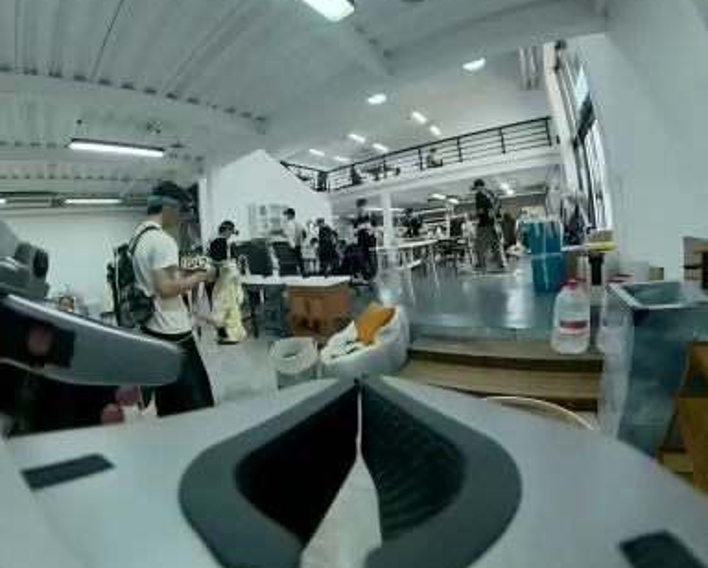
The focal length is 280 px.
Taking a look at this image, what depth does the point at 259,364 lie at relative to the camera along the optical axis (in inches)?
113.51

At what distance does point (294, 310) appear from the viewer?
310.1cm

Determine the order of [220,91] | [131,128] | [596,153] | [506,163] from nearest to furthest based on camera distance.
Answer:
[220,91], [131,128], [596,153], [506,163]

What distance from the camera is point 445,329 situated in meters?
2.529

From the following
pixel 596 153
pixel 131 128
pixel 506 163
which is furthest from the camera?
pixel 506 163

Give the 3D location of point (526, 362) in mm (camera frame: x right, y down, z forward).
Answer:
(1240, 603, 1818)

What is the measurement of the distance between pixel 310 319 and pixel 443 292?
1879mm

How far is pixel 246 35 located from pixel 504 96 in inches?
275.07

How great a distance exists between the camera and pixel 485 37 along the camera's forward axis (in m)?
1.600

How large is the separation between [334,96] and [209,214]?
314.1 cm

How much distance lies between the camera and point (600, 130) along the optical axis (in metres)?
2.137

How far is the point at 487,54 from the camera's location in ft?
5.653

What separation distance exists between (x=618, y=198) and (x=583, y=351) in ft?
5.651

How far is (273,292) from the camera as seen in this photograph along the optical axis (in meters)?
3.634

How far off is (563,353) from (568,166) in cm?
554.2

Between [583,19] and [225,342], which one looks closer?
[583,19]

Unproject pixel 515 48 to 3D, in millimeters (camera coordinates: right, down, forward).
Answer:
(1354, -1923, 1601)

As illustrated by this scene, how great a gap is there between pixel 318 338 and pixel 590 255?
9.126 feet

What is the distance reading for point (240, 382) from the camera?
2512 mm

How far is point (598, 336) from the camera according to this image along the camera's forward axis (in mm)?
1649

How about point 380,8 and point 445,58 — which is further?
point 445,58

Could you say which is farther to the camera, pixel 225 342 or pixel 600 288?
pixel 225 342

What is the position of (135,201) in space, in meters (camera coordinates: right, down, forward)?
(-4.374, -1.489, 4.578)
